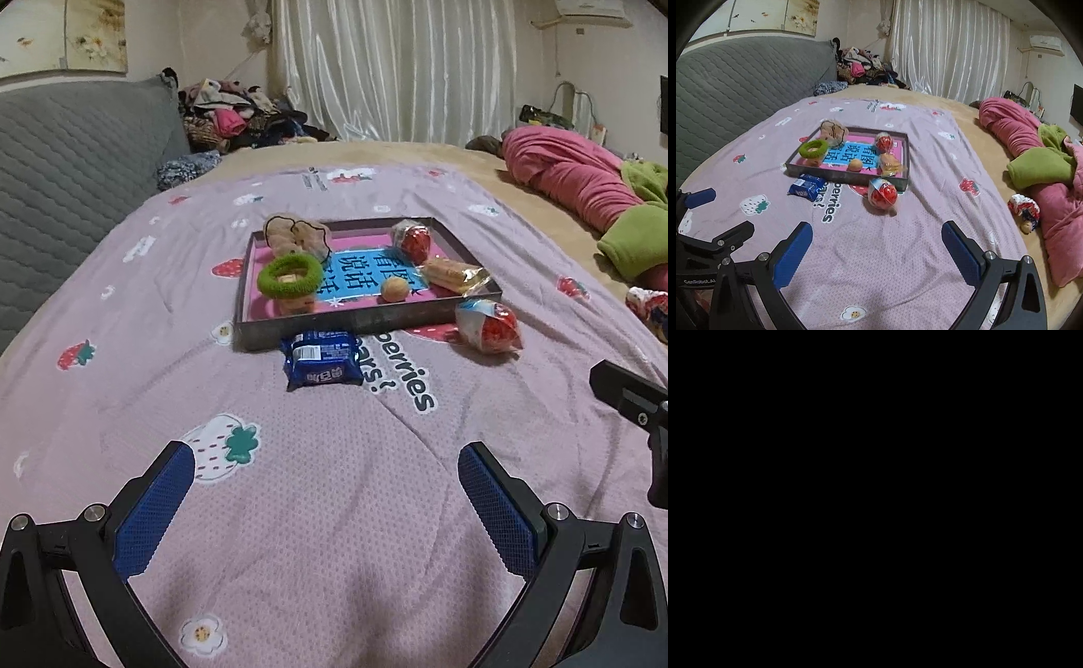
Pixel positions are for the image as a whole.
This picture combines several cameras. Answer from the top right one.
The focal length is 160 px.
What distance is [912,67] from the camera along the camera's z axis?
1.940m

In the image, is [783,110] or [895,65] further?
[895,65]

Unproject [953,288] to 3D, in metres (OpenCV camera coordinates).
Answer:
(0.112, 0.164, 0.167)

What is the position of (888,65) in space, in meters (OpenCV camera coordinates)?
(0.174, -1.778, 2.022)

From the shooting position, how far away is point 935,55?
177.4 cm

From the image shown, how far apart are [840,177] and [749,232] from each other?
24.2 centimetres

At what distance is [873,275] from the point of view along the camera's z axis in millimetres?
187

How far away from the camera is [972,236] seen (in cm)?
23.7

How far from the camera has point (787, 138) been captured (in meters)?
0.476

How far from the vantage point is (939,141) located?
1.681 feet

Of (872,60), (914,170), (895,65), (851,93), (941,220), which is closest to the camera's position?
(941,220)

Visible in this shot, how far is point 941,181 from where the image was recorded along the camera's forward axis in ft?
1.169

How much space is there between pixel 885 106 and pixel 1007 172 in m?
0.680

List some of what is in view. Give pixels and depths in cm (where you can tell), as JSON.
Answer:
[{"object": "small round cake", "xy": [855, 165], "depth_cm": 35.7}, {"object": "shallow dark tray", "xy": [838, 175], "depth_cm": 33.6}, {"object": "plush toy", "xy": [833, 131], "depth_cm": 46.2}, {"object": "blue biscuit pack", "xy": [807, 187], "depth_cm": 29.9}, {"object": "green hair ring", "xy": [813, 148]}, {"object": "wrapped bun", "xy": [891, 162], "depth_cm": 33.9}]

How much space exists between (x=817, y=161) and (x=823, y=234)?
202 mm

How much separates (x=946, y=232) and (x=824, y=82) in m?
1.625

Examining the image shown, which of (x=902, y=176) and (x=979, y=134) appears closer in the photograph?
(x=902, y=176)

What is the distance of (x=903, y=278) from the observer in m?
0.186
